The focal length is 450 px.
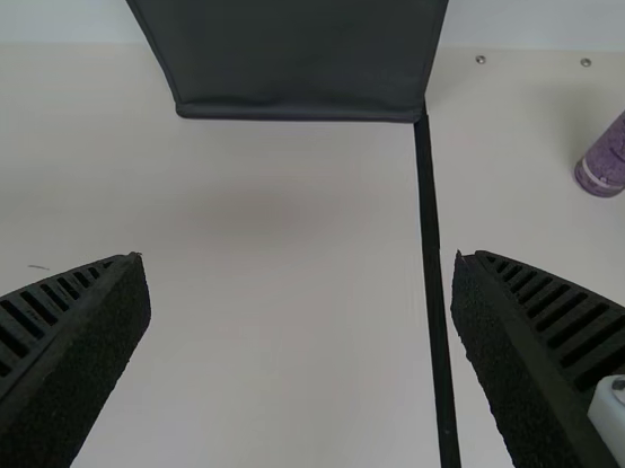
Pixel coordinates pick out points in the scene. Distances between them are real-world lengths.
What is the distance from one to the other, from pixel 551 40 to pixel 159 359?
23.91 inches

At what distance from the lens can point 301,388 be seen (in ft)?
1.348

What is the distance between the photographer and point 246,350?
427 mm

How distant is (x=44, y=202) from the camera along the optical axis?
50.3cm

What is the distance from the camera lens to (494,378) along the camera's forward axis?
8.8 cm

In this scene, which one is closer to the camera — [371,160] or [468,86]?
[371,160]

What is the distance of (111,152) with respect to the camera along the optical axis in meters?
0.529

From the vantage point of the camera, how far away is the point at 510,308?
0.087 meters

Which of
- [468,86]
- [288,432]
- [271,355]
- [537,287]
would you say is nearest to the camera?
[537,287]

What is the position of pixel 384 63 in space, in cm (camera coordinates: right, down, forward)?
(7.6, -18.0, 46.5)

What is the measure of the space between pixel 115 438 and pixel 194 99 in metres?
0.369

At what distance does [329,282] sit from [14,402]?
391mm

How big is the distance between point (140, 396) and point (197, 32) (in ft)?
1.158

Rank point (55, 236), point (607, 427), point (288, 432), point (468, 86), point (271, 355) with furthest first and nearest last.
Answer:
point (468, 86), point (55, 236), point (271, 355), point (288, 432), point (607, 427)

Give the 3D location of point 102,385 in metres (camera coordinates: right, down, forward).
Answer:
(-0.043, 0.031, 0.092)

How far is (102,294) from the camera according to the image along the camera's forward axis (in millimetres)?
95

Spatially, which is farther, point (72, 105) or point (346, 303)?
point (72, 105)

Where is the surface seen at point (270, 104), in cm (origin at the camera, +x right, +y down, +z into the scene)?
(-5.0, -15.4, 53.1)

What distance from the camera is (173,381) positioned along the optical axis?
417 mm

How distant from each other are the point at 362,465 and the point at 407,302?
0.507 feet

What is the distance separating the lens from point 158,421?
404 millimetres

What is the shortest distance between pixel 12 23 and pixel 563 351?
72.4cm

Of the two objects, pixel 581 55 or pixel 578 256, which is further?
pixel 581 55
